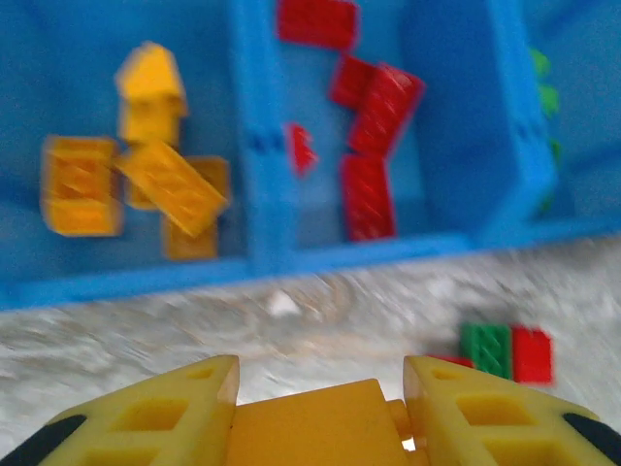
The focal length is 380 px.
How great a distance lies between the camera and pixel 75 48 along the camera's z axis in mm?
279

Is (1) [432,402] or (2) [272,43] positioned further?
(2) [272,43]

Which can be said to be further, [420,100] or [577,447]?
[420,100]

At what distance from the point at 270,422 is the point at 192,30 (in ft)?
1.01

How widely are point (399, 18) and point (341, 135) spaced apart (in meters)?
0.12

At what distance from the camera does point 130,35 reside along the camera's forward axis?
28.9 cm

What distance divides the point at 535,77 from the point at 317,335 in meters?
0.23

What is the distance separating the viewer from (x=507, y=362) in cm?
29.4

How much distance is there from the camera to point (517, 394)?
6.9cm

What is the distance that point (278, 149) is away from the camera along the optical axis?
18.8 centimetres

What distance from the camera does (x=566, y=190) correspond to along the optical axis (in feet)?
1.15

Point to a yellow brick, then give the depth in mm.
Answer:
[310,426], 81 mm

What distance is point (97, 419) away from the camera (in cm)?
6.3

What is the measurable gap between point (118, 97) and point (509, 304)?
358mm

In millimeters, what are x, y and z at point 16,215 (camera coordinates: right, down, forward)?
(-172, -11, 217)

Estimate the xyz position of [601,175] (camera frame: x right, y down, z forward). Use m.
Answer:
(0.245, -0.050, 0.322)

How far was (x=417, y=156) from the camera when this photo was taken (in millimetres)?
322

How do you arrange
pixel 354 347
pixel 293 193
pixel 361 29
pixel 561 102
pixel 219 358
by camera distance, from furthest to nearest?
pixel 561 102
pixel 361 29
pixel 354 347
pixel 293 193
pixel 219 358
